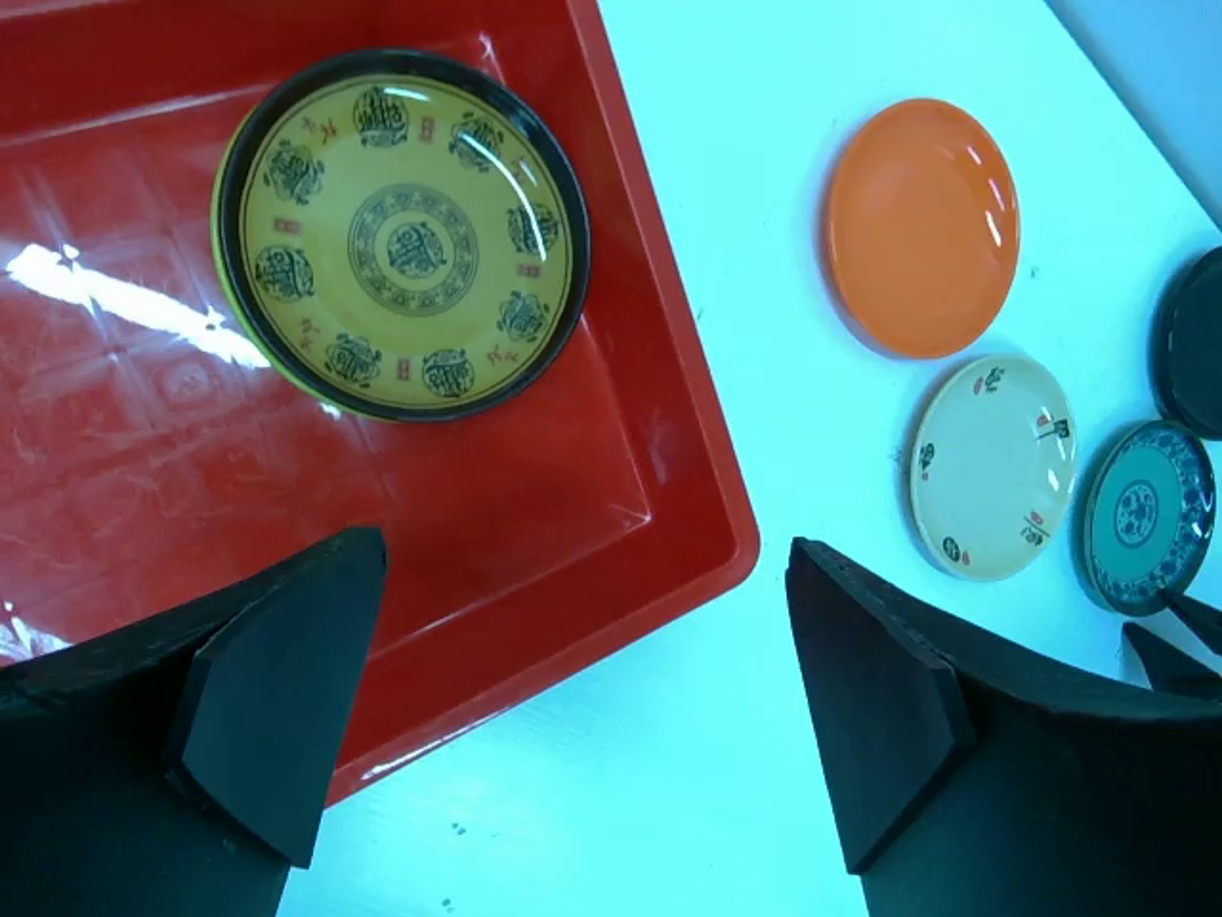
[INFO] viewer distance to the yellow-motif plate at (401, 224): 31.3 cm
[INFO] farther item, the orange plate at (923, 209) vs the blue-white patterned plate at (1148, 530): the blue-white patterned plate
[INFO] the yellow-motif plate at (401, 224) real width: 14.8 cm
